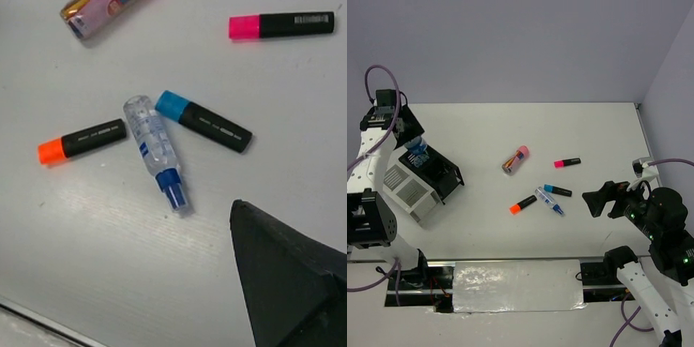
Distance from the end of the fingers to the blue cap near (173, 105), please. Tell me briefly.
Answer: Estimated at 12.1 inches.
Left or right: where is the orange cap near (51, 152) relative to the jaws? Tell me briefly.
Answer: For the orange cap near (51, 152), it's left.
